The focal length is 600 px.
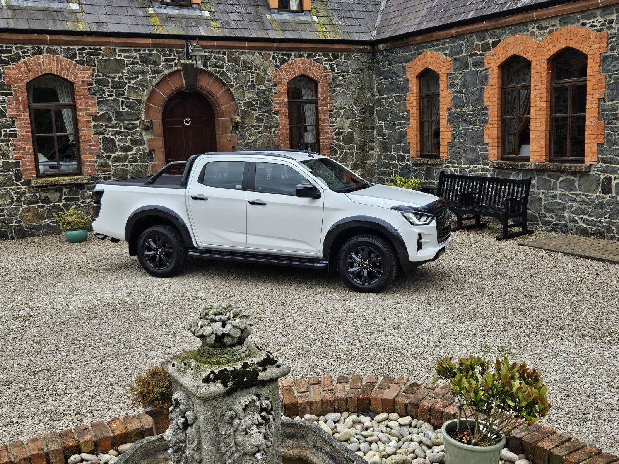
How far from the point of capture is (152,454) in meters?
3.58

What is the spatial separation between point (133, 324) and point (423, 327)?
126 inches

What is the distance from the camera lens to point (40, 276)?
915cm

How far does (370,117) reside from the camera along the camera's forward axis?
1497cm

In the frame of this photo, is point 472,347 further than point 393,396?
Yes

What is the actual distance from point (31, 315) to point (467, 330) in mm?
5042

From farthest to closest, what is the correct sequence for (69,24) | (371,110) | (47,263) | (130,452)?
(371,110) → (69,24) → (47,263) → (130,452)

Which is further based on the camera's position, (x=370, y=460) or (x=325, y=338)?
(x=325, y=338)

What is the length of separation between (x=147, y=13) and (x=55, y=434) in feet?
35.1

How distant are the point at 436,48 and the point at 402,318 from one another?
8.06m

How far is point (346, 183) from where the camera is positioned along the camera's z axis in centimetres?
839

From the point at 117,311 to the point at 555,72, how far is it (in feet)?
28.1

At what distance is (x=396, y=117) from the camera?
14414 mm

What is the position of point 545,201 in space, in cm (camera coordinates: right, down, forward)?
(436, -57, 1112)

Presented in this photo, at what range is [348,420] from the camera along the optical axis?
4434 mm

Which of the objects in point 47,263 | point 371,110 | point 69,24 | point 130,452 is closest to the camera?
point 130,452

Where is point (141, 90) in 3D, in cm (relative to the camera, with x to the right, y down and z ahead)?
(-353, -296, 1262)

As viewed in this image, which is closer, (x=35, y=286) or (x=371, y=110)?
(x=35, y=286)

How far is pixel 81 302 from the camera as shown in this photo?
769 centimetres

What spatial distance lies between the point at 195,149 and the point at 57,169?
2.98m

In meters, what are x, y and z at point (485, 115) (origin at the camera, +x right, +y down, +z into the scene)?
(3.52, -2.34, 12.05)

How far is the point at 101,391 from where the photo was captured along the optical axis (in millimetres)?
4996

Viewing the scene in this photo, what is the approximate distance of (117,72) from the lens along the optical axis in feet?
40.7
